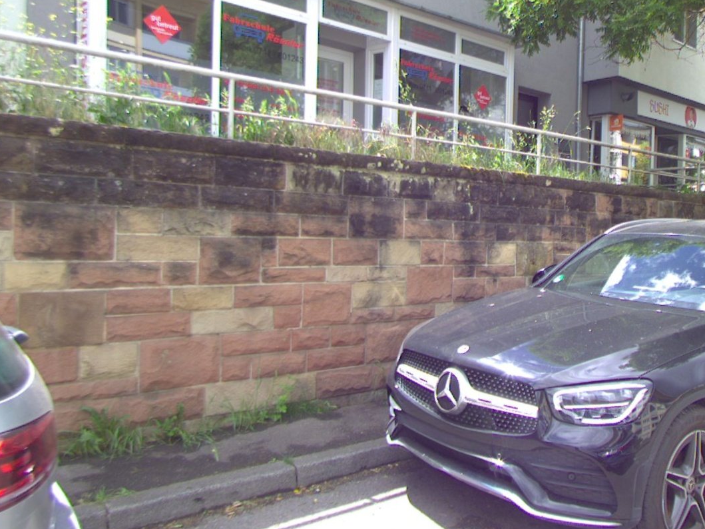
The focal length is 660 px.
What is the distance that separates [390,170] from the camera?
205 inches

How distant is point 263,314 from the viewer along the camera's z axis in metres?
4.68

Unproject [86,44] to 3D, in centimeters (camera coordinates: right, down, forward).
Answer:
(-156, -126, 416)

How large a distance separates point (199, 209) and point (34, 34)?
4.23 feet

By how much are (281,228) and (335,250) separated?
482mm

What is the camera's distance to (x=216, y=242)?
445 cm

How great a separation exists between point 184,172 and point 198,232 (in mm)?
375

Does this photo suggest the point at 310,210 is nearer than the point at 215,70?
No

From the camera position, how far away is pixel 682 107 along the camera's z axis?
14.3 metres

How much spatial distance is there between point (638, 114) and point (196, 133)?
1170 cm

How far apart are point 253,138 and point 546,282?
2364 mm

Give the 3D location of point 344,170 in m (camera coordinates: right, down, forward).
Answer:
(-0.05, -0.67, 4.96)

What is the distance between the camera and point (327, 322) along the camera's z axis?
4.97 m

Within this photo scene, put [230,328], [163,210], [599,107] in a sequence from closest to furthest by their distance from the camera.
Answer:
[163,210] → [230,328] → [599,107]

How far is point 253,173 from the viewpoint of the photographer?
4578 mm

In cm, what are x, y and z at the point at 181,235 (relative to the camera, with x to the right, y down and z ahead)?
(-105, -18, 435)

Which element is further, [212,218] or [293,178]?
[293,178]

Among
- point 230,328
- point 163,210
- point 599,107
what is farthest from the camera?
point 599,107

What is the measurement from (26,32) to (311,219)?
1.97m

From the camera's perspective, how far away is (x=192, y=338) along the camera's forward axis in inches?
175

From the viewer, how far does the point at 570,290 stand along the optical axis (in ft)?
13.5

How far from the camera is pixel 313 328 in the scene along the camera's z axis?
4894 millimetres

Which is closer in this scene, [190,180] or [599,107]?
[190,180]
